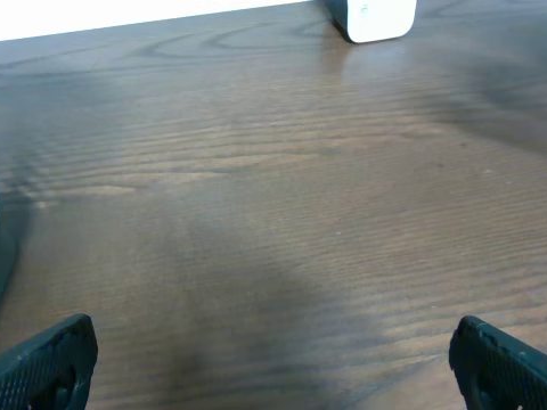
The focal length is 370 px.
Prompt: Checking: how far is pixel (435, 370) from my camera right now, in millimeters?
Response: 205 mm

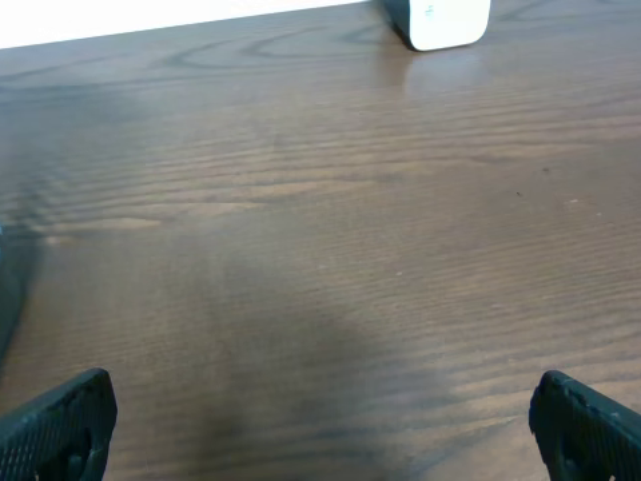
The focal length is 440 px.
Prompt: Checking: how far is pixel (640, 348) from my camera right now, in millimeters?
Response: 232 mm

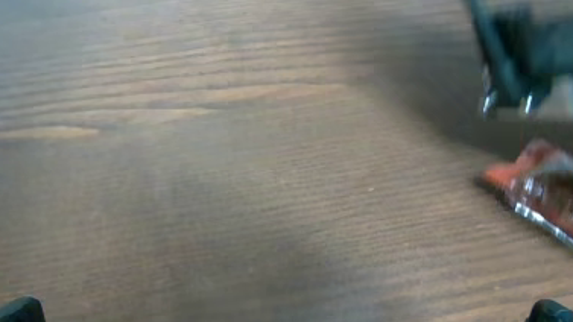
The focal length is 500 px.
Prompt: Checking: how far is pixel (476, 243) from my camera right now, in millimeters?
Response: 247 mm

